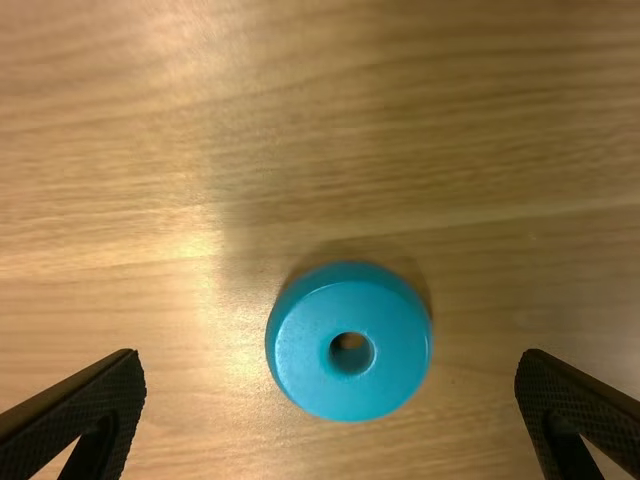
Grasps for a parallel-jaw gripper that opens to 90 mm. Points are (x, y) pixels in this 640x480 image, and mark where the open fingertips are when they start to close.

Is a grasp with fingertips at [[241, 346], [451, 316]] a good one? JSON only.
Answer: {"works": true}

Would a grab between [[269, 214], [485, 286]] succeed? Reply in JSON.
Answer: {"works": false, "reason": "slips"}

